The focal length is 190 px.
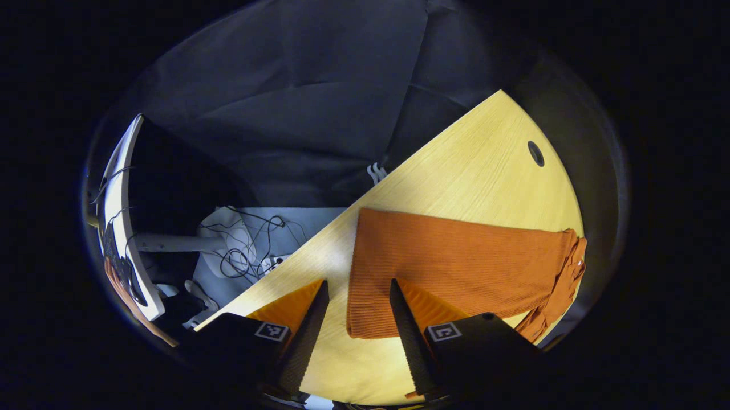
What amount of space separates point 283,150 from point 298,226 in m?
0.49

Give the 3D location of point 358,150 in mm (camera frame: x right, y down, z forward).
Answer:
(-20, -267, 694)

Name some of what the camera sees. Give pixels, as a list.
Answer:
- white side desk (122,210)

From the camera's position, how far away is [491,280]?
0.15 m

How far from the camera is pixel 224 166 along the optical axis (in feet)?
2.17

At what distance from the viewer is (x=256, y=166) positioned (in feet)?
2.38

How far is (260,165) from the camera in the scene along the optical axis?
0.72 meters

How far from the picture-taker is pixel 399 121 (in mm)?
528

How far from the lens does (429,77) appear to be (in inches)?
12.67

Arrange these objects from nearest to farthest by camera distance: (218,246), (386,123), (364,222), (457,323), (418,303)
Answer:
(457,323), (418,303), (364,222), (386,123), (218,246)

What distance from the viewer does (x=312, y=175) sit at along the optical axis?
853mm

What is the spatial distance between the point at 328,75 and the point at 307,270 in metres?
0.45

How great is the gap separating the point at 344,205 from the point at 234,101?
828 mm

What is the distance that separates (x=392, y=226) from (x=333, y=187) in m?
0.84

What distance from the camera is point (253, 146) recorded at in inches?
21.87

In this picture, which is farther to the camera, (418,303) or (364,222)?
(364,222)

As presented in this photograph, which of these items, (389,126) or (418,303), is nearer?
(418,303)

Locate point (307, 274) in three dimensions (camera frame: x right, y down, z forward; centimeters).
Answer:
(-4.4, 5.8, 13.1)
